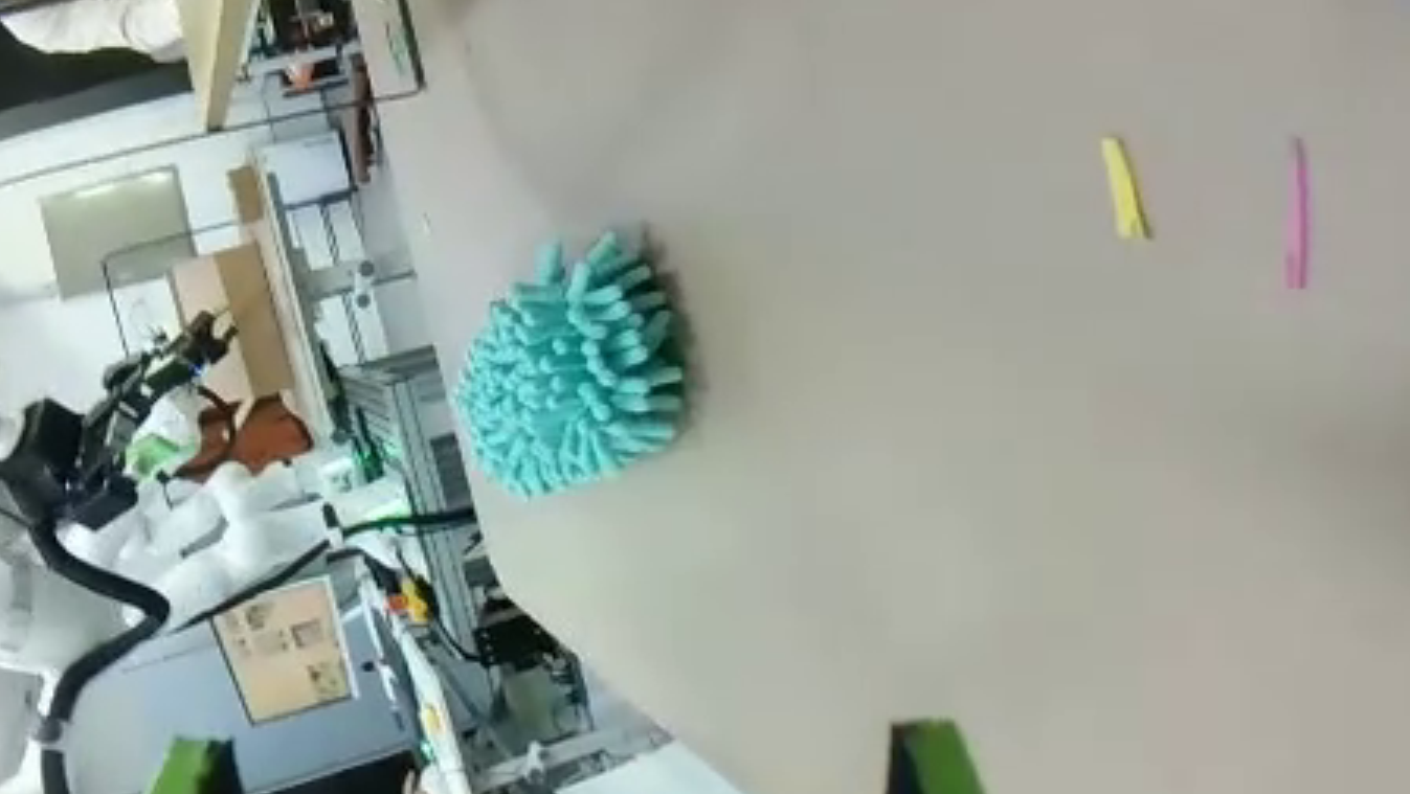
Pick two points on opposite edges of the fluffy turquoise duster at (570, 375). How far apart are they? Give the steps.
Physical size: about 10.6 cm
Endpoints: (533, 279), (608, 473)
Size in pixels = sqrt((608 - 533)^2 + (473 - 279)^2) = 208 px
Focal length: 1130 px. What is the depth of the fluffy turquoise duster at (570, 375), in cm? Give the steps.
Distance from the camera = focal length * physical size / size in pixels = 1130 * 10.6 / 208 = 57.6 cm
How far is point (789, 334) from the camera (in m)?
0.41
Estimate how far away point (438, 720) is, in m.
2.47
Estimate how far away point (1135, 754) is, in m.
0.28
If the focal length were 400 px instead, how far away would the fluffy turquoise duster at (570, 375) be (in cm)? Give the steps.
Distance from the camera = focal length * physical size / size in pixels = 400 * 10.6 / 208 = 20.4 cm
